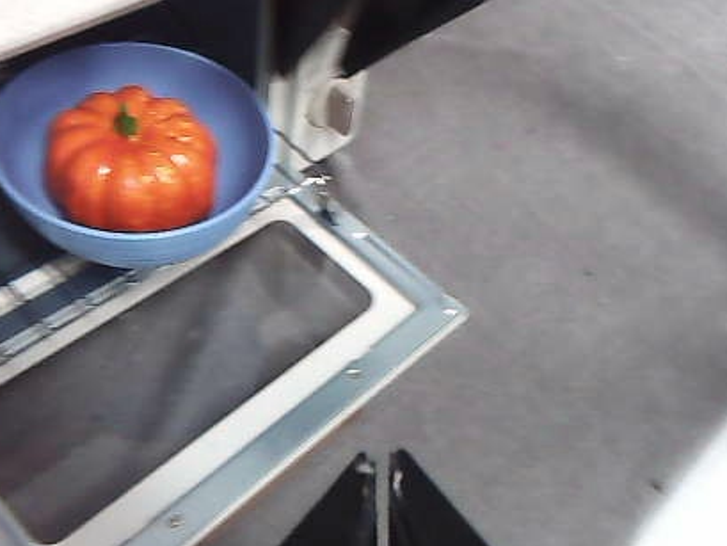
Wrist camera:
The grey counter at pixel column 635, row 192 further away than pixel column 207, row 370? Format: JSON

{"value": true}

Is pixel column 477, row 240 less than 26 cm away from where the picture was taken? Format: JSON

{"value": false}

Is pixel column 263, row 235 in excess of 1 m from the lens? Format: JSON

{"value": false}

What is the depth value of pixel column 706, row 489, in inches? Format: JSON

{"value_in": 18.9}

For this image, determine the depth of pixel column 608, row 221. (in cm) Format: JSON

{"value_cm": 61.6}

